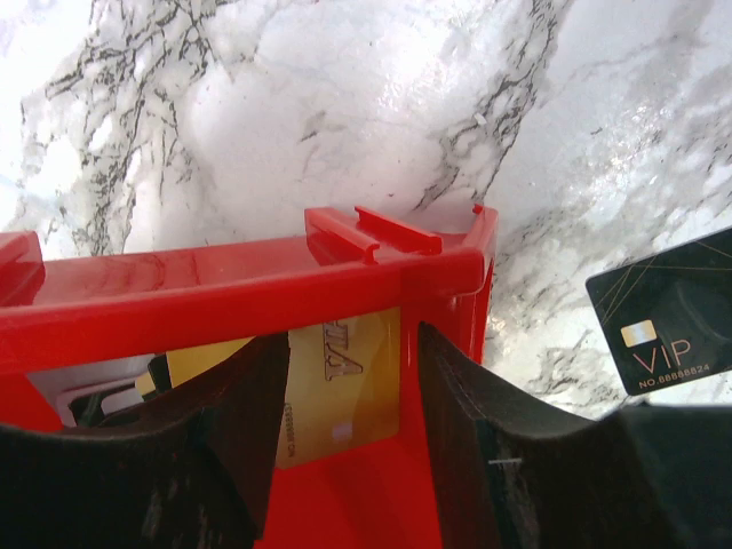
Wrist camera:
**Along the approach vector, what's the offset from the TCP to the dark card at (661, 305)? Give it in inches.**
Roughly 0.6 inches ahead of the tips.

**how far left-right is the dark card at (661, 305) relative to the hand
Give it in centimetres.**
Roughly 11.4 centimetres right for the dark card at (661, 305).

